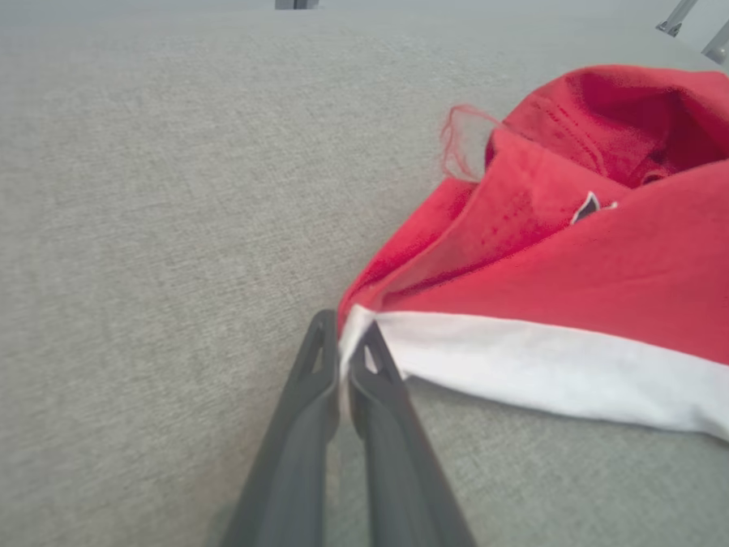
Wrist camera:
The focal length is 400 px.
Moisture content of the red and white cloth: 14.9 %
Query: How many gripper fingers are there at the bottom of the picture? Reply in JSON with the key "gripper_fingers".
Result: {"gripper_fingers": 2}
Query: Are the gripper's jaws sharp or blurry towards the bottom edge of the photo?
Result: Blurry, out of focus
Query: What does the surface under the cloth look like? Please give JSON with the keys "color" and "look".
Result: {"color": "grey", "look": "flat, with a fine fabric-like texture"}
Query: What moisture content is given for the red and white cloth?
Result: 14.9 %
Query: How far into the scene is the garment at (627, 259), counting from the camera?
Result: 12.6 cm
